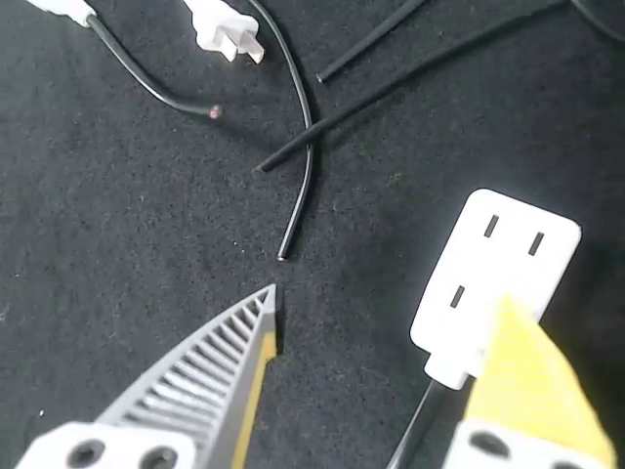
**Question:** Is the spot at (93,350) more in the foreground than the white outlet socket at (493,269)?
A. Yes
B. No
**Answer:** B. No

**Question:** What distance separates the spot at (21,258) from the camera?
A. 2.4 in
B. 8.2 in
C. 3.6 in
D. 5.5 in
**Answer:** B. 8.2 in

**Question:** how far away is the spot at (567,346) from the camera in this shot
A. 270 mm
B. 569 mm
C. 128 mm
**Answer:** C. 128 mm

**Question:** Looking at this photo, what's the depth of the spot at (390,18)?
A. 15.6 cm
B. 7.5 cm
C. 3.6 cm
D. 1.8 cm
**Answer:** A. 15.6 cm

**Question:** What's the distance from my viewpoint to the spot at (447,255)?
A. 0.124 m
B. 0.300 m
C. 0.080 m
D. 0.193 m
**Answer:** A. 0.124 m

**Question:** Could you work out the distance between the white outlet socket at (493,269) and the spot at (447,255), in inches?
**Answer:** 0.5 in

